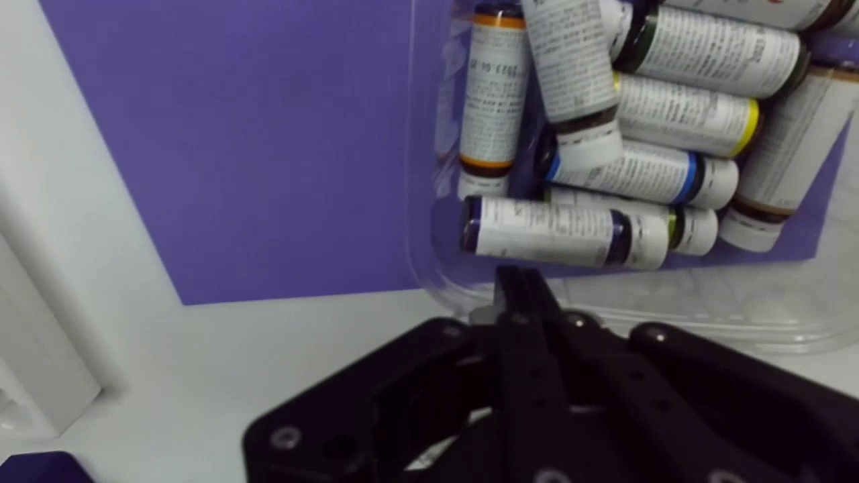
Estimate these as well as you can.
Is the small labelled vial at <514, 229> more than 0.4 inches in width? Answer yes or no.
Yes.
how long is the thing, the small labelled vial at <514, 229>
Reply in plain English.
I'd guess 3.2 inches.
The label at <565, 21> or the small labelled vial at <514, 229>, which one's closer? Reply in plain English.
The label sits closer.
